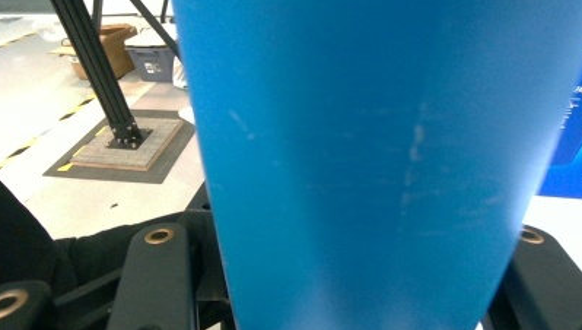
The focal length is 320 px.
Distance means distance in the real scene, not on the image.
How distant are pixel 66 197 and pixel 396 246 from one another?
5.430 feet

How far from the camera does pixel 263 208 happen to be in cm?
4.8

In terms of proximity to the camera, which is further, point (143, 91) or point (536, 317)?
point (143, 91)

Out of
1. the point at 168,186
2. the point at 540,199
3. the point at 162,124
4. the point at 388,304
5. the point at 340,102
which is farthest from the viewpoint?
the point at 162,124

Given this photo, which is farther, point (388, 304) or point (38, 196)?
point (38, 196)

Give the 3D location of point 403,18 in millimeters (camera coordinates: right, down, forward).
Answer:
(12, -15, 32)

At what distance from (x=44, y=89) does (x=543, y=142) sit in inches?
117.26

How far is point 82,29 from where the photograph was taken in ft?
4.361

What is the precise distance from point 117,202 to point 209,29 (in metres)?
1.488

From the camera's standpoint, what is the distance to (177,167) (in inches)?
58.68

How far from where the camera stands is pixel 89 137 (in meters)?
1.754

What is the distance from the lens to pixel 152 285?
6.1cm

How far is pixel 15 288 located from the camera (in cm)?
6.2

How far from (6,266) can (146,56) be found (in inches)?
85.02

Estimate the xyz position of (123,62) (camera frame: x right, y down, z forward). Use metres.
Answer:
(-1.274, -0.782, 2.395)

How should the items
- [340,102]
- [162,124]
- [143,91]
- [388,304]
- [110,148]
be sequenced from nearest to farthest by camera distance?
[340,102] → [388,304] → [110,148] → [162,124] → [143,91]

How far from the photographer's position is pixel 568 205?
1.117 ft

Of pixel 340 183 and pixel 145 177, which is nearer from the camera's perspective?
pixel 340 183

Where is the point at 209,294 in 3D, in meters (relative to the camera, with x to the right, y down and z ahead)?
(-0.021, 0.033, 0.082)

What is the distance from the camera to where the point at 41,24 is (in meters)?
3.714

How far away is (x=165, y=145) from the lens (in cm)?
161.8

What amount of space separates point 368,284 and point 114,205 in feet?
4.838

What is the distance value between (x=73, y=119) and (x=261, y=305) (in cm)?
232.1
